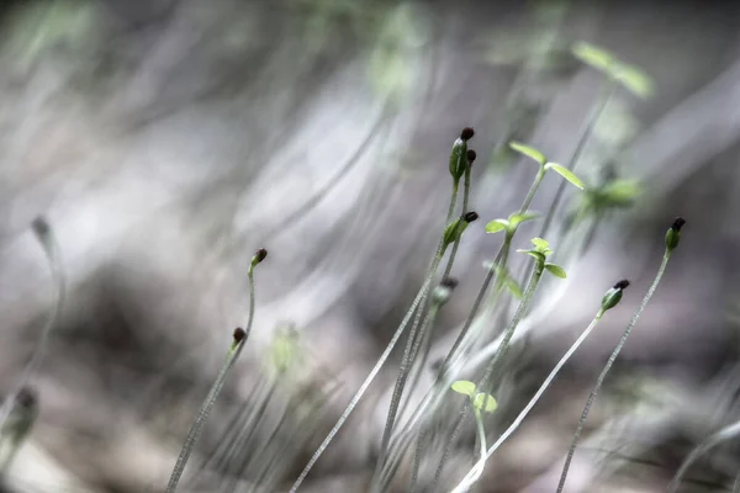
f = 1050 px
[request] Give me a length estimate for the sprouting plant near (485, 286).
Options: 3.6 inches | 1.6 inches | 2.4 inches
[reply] 1.6 inches
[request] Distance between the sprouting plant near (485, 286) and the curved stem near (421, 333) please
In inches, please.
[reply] 0.4 inches
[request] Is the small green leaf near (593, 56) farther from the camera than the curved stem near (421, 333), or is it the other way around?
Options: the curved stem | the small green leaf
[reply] the small green leaf
